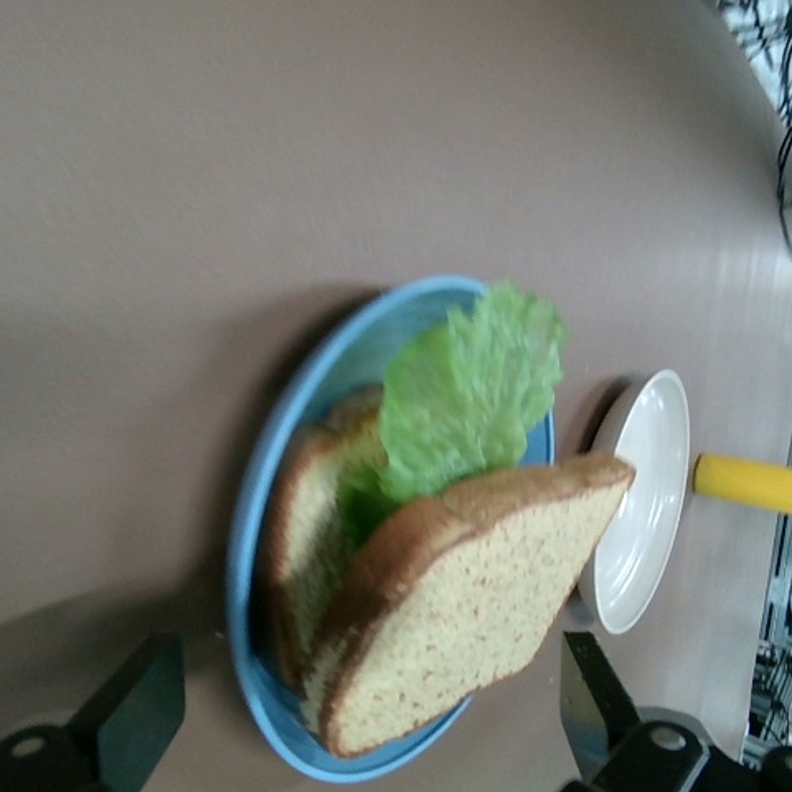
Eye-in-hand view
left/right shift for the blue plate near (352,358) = 1.1 centimeters to the left
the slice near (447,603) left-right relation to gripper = right
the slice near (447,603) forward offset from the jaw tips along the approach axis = 3.8 centimeters
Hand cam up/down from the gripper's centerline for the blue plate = up
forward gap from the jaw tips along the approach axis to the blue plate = 6.3 centimeters
